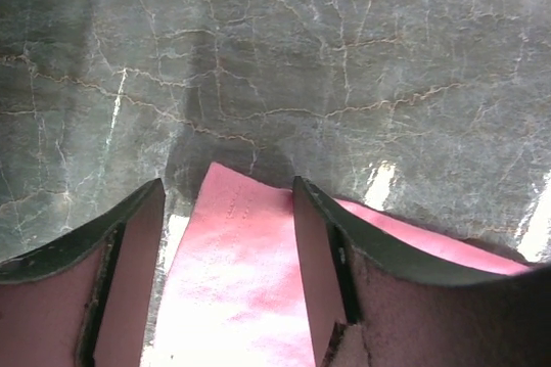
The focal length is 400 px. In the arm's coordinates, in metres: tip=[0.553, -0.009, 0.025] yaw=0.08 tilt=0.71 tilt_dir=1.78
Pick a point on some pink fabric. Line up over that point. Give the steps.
Pink fabric: at (231, 316)
Going straight down, the gripper lands at: (229, 183)
Offset right in the image ≈ 0.000 m
Offset up in the image ≈ -0.059 m
Image right, in the arm's axes = (cos(yaw), sin(yaw)) = (cos(0.08), sin(0.08)) = (0.997, 0.080)
Image up, in the arm's axes = (-sin(yaw), cos(yaw)) = (-0.080, 0.997)
Move = offset right · image right + offset up · image up = 0.000 · (0.997, 0.080) + (-0.059) · (-0.080, 0.997) = (0.005, -0.059) m
Target = tip + move = (0.553, -0.009) + (0.005, -0.059) = (0.558, -0.068) m
Length of the move = √(0.005² + (-0.059)²) = 0.059 m
Lined up already (within 0.02 m)? 0.059 ≥ 0.02, so no
